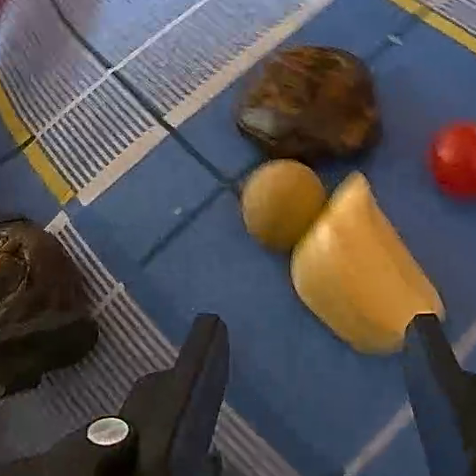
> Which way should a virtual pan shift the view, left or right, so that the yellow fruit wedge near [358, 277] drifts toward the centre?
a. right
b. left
a. right
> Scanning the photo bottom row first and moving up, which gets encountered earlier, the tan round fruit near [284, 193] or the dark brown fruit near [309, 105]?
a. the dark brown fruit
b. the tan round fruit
b. the tan round fruit
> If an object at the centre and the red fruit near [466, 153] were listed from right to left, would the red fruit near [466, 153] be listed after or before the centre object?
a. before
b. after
a. before
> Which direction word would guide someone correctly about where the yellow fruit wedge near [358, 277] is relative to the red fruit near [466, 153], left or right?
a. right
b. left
b. left
